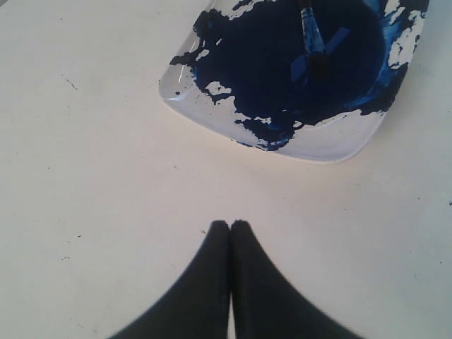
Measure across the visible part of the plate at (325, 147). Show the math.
Real size ≈ 24.1 cm
Edge pixels: (159, 80), (402, 80)
Size in the image = 402 − 159 = 243 px
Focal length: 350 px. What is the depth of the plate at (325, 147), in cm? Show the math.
Depth = focal length × real size / size in the image = 350 × 24.1 / 243 = 34.7 cm
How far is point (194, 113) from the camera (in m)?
0.369
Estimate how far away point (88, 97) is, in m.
0.428
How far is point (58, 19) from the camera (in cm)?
50.1
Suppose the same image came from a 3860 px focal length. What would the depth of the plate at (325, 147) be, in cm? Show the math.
Depth = focal length × real size / size in the image = 3860 × 24.1 / 243 = 382.8 cm
